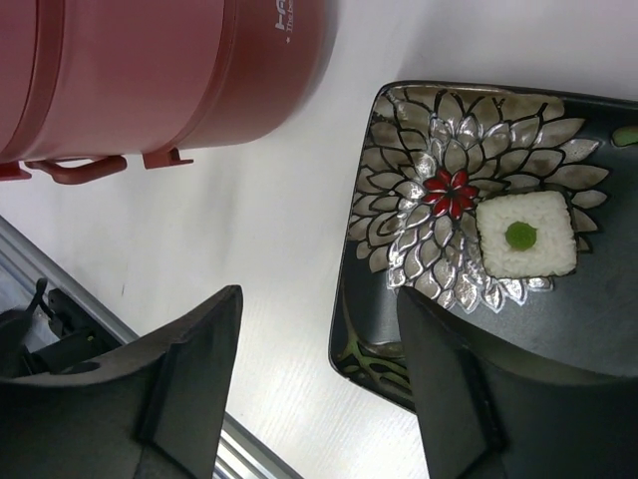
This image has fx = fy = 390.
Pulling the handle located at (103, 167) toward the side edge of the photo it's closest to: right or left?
left
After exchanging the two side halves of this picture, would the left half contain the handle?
no
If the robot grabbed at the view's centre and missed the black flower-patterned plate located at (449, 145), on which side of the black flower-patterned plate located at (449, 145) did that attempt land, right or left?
left
